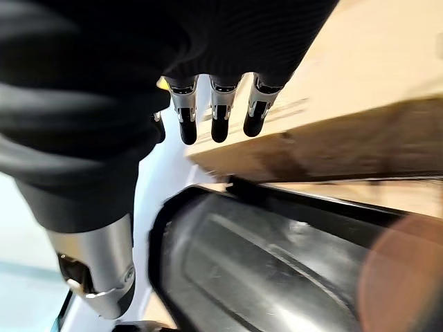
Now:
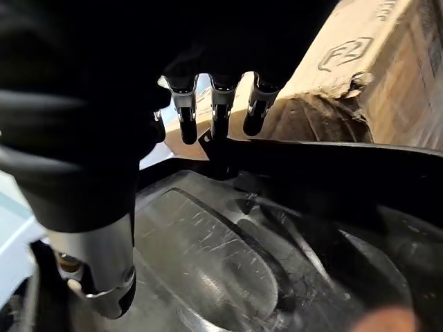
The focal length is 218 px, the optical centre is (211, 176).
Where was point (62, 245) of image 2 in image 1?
on the gripper
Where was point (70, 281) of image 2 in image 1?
on the gripper
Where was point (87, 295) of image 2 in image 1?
on the gripper
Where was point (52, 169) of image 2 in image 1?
on the gripper
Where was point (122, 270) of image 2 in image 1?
on the gripper
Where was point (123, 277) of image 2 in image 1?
on the gripper
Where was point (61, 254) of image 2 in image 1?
on the gripper
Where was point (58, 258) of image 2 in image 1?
on the gripper
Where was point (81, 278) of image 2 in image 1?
on the gripper
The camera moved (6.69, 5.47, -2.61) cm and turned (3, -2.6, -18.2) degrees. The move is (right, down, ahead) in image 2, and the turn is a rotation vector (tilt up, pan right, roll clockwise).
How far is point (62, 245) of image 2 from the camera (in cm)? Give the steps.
In image 1: it moves with the camera, so can't triangulate
Estimated depth ~ 6.5 cm
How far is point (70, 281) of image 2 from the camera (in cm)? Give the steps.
In image 1: it moves with the camera, so can't triangulate
Estimated depth ~ 7.2 cm
